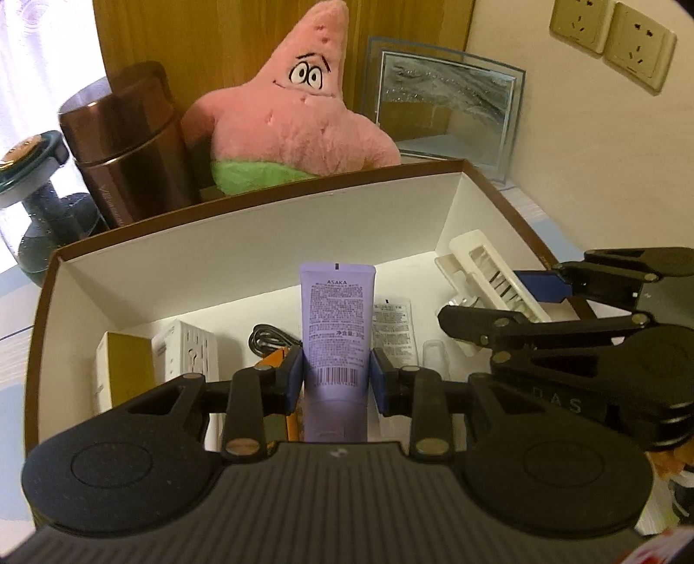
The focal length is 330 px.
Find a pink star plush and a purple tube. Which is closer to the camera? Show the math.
Pink star plush: at (287, 116), depth ≈ 26.3 cm
Purple tube: at (336, 292), depth ≈ 16.5 cm
Depths: 16.5 < 26.3
Answer: purple tube
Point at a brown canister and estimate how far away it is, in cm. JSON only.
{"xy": [121, 126], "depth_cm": 19.7}
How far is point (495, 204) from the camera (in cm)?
22.9
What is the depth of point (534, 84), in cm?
33.0
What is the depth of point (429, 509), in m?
0.04
